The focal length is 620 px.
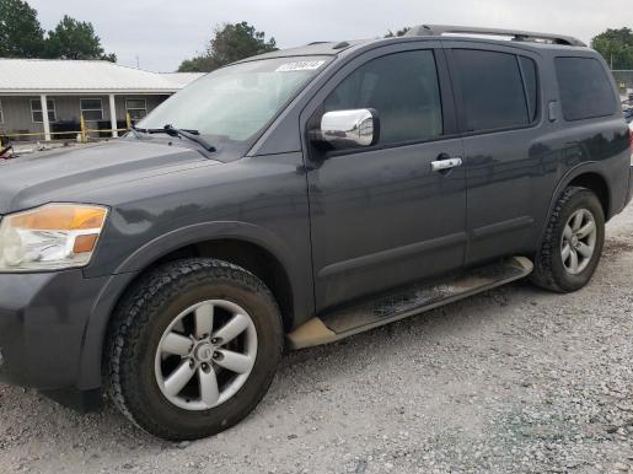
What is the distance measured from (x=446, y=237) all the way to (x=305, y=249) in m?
1.06

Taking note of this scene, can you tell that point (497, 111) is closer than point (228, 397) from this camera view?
No

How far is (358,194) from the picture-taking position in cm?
328

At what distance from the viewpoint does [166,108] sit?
4.01 m

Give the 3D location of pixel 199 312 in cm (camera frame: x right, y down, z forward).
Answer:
(-52, 34, 274)

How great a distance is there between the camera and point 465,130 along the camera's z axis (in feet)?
12.6

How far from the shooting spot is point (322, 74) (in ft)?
10.8

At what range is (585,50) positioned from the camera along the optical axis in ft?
16.4

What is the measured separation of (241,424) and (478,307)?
2.26 m

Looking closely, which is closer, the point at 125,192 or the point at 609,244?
the point at 125,192

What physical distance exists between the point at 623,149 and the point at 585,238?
2.77ft

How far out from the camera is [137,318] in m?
2.56

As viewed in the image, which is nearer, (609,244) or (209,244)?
(209,244)

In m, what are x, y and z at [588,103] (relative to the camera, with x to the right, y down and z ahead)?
(2.08, -1.02, 4.84)

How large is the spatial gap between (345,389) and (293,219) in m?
1.00

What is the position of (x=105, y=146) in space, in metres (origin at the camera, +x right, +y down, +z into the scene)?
(-1.19, -0.51, 3.47)

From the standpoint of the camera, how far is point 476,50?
4060mm

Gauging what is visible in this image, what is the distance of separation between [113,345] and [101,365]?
0.33 feet

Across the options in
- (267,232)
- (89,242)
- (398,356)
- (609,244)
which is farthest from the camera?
(609,244)

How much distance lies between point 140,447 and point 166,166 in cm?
131

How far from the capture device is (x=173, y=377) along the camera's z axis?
8.86 ft

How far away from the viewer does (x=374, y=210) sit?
3.36 metres

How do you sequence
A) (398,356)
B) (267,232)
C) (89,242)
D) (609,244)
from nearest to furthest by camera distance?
(89,242) → (267,232) → (398,356) → (609,244)
